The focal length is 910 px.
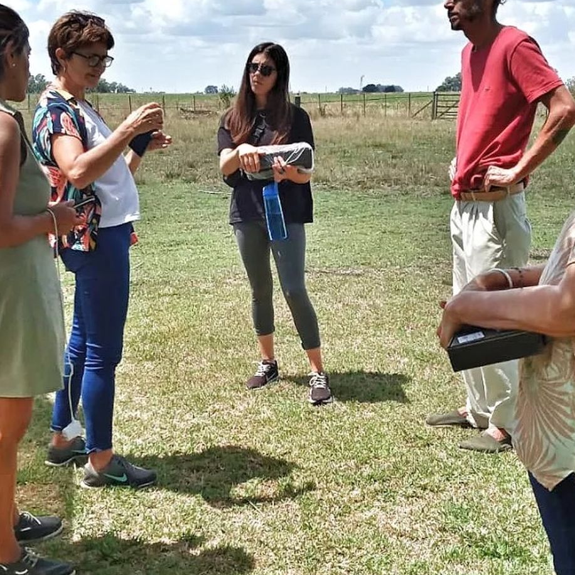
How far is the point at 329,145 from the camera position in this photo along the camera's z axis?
23.6m

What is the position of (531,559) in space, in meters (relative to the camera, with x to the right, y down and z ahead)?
(0.90, 1.00, 3.36)

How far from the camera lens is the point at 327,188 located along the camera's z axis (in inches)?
639

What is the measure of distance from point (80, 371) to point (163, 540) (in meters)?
0.98

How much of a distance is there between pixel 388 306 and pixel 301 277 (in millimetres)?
2473

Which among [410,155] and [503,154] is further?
[410,155]

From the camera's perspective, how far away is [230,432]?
4714 millimetres

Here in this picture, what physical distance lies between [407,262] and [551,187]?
6.43 metres

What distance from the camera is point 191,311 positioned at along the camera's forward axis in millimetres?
7347

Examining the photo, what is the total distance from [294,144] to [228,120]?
0.45m

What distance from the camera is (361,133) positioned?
2678 cm

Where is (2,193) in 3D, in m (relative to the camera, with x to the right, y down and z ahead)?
(-0.87, -0.29, 2.77)

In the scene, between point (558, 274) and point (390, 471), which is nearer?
point (558, 274)

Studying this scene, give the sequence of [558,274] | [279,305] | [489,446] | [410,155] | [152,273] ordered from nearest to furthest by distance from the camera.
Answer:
[558,274] < [489,446] < [279,305] < [152,273] < [410,155]

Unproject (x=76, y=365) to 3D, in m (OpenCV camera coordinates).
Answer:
(-0.97, 0.36, 4.16)

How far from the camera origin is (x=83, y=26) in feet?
12.2

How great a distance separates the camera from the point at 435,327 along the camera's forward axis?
6.66 meters

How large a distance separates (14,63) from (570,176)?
1439 cm

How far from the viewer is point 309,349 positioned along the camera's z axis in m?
5.17

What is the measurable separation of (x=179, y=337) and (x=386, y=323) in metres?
1.56

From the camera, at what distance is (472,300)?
196 centimetres

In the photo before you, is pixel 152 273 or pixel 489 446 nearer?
pixel 489 446

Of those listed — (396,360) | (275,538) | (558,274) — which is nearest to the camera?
(558,274)
